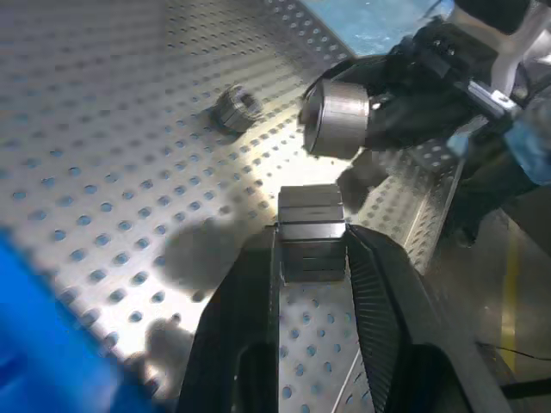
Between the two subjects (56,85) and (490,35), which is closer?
(490,35)

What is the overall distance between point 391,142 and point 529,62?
11.1 centimetres

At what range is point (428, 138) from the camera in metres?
0.195

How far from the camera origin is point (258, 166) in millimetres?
292

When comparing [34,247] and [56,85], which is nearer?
[34,247]

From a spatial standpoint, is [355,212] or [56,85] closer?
[56,85]

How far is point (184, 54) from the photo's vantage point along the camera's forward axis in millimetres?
326

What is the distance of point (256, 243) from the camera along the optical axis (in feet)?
0.297

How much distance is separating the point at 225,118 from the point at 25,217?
0.161 meters

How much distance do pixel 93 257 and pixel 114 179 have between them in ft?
0.187

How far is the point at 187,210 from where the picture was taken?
0.236 meters

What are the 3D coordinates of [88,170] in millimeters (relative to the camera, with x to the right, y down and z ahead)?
(-122, -24, 217)

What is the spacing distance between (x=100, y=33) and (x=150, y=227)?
0.627ft

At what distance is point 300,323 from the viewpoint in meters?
0.231

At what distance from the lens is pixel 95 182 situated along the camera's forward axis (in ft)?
0.704

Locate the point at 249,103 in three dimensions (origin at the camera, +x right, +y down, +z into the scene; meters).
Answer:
(-0.023, -0.089, 0.287)

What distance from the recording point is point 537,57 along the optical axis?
0.695 ft

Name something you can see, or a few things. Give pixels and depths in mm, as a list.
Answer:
- metal roller [312,231]: 105 mm
